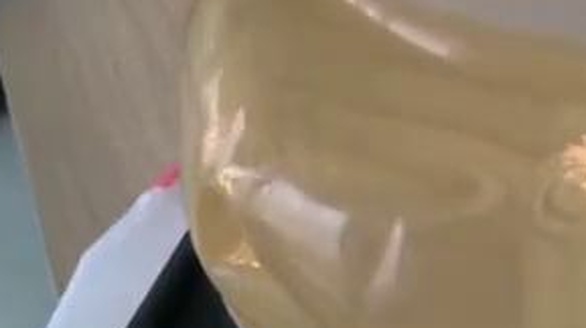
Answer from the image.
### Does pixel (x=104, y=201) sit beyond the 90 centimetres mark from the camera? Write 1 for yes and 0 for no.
0

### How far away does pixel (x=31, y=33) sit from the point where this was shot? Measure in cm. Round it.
47 centimetres

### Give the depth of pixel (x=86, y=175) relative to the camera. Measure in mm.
371 millimetres

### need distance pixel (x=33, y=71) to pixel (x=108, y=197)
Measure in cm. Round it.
13 centimetres

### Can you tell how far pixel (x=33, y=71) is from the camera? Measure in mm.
445 millimetres

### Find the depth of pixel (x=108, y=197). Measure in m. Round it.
0.36 metres

